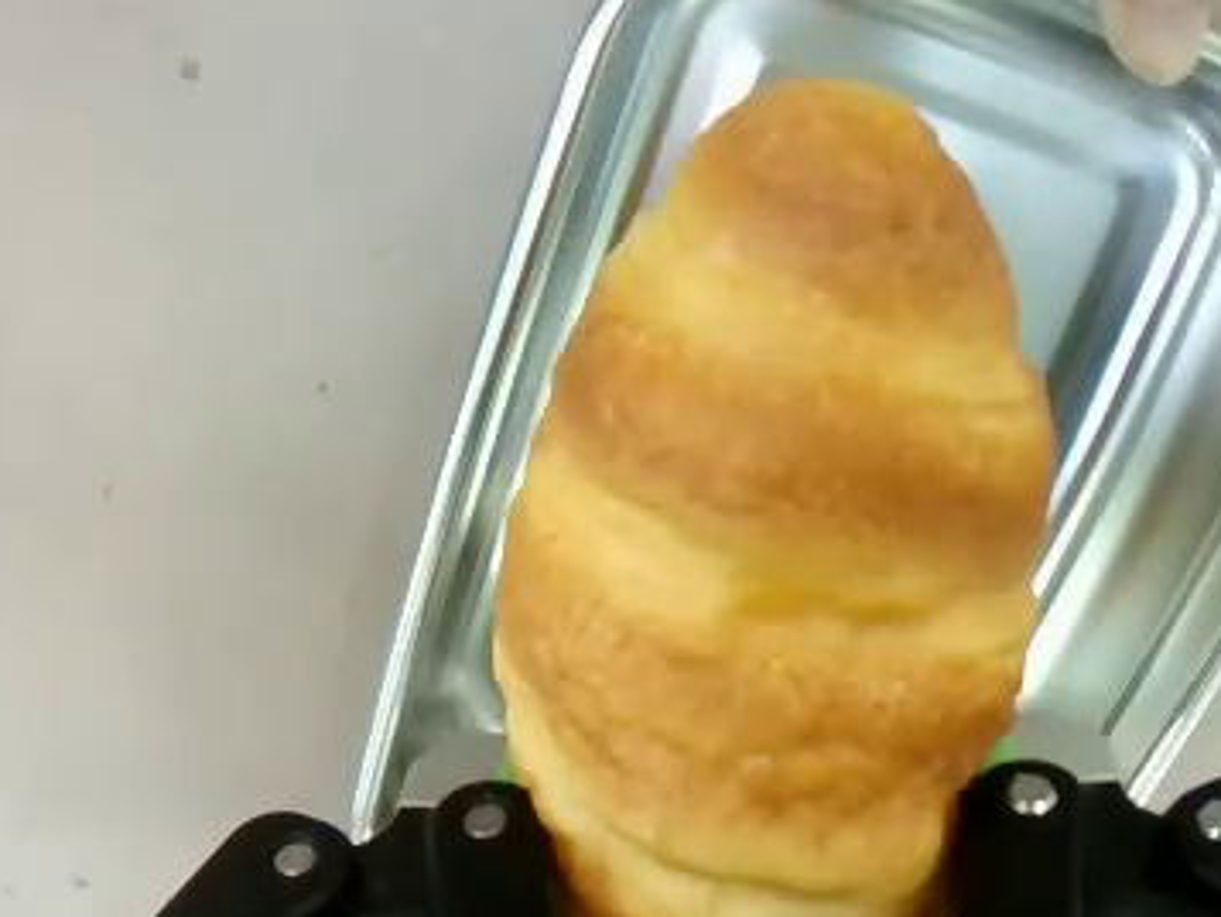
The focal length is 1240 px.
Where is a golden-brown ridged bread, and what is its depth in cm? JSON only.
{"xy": [781, 504], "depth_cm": 9.4}
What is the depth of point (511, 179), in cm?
20.7
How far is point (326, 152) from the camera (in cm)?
20.4
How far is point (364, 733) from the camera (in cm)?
24.8
